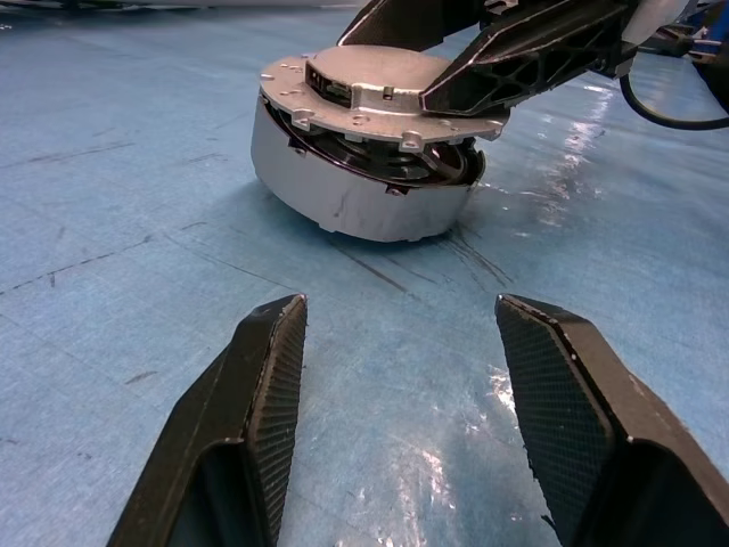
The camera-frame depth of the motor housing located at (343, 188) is 0.147 m.
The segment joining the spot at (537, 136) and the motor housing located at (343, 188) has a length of 0.225 m.
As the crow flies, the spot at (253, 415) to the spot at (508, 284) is 0.120 m.
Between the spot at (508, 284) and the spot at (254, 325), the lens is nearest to the spot at (254, 325).
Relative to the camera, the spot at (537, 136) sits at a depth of 0.317 m.
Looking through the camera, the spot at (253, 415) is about 0.065 m away.
